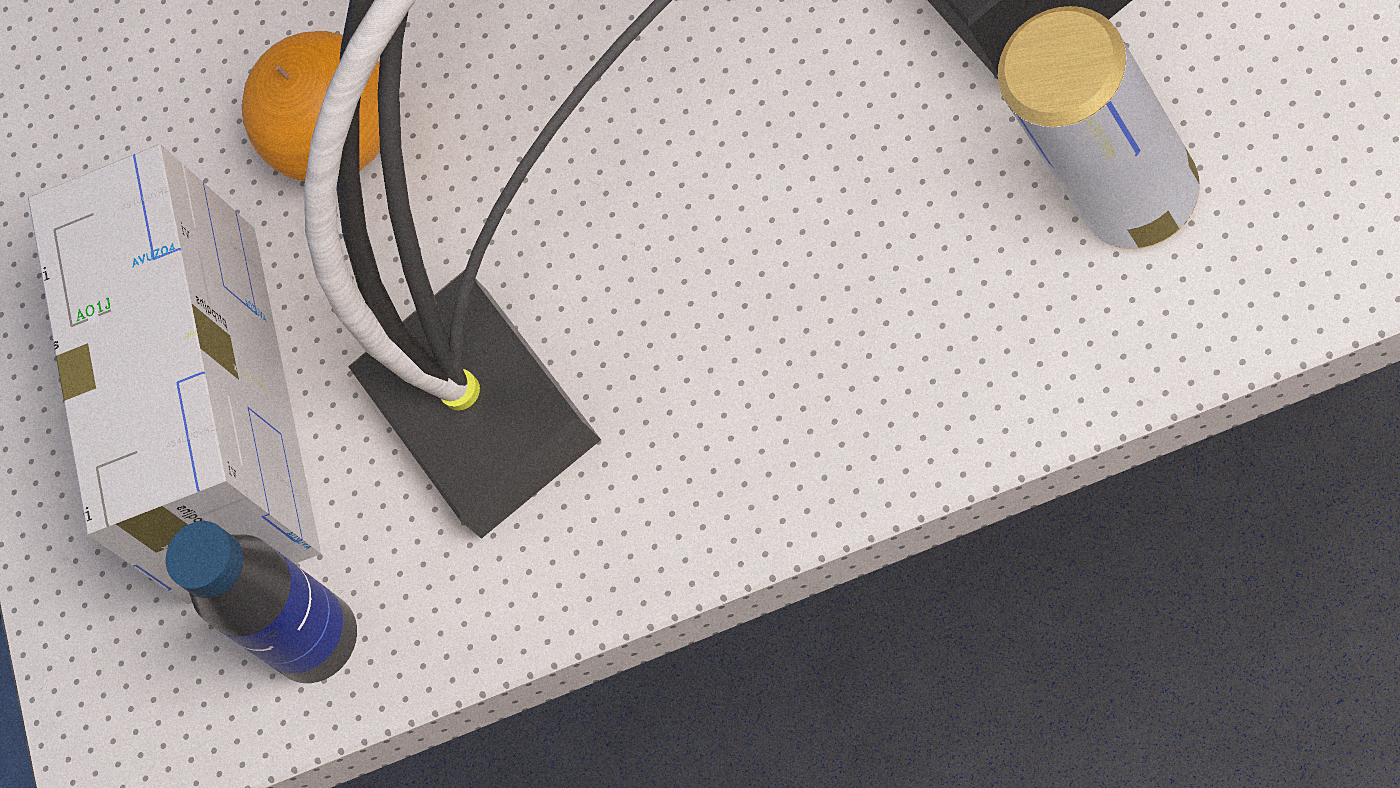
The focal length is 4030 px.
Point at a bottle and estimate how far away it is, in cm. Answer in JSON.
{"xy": [263, 601], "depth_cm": 171.2}
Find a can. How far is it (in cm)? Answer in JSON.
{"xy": [1099, 126], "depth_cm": 161.6}
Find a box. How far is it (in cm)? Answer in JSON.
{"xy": [168, 363], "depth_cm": 175.5}
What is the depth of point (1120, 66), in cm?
160.7
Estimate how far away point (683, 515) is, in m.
1.75
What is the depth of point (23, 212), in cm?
193.5
